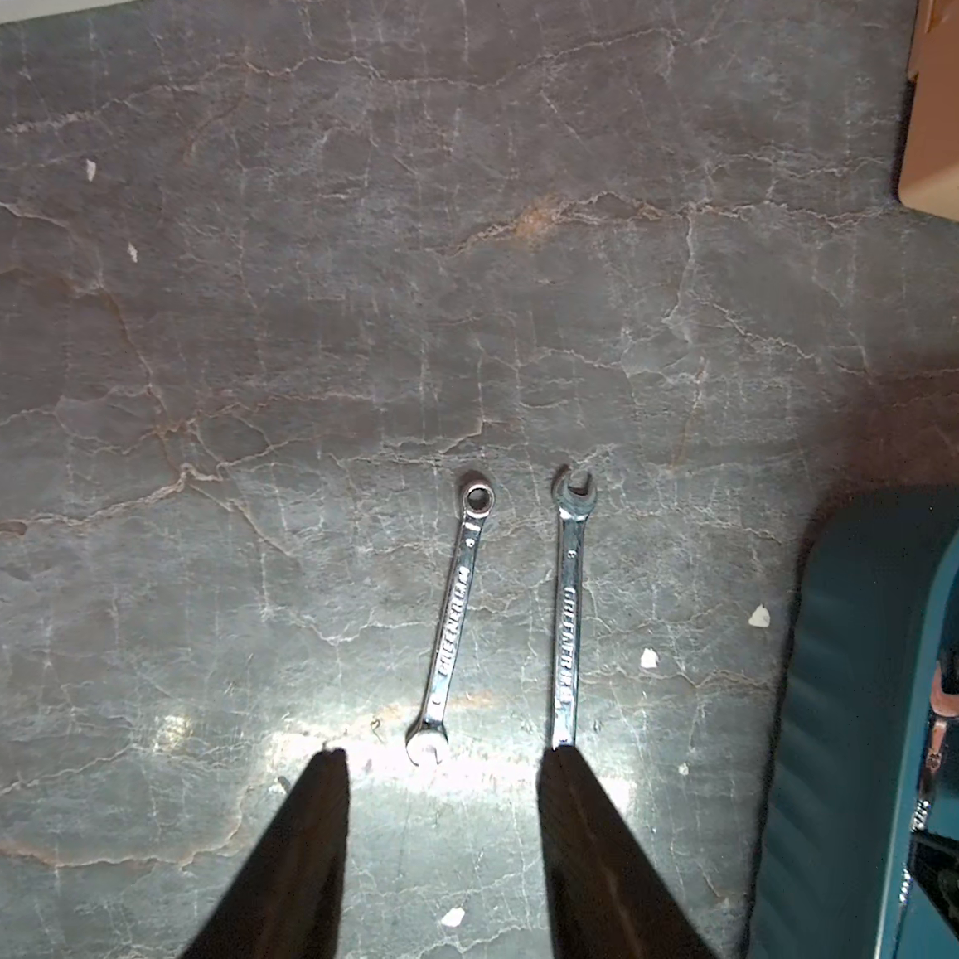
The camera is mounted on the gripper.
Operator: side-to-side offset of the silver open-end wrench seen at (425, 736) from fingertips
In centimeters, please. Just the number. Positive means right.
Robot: -0.7
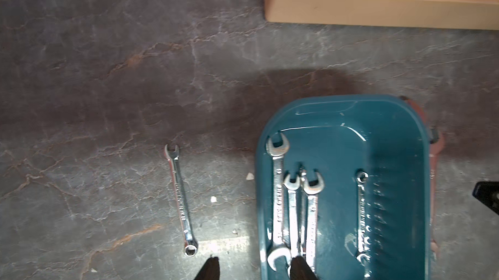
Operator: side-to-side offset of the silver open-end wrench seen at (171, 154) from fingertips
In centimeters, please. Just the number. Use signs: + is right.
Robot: -9.1
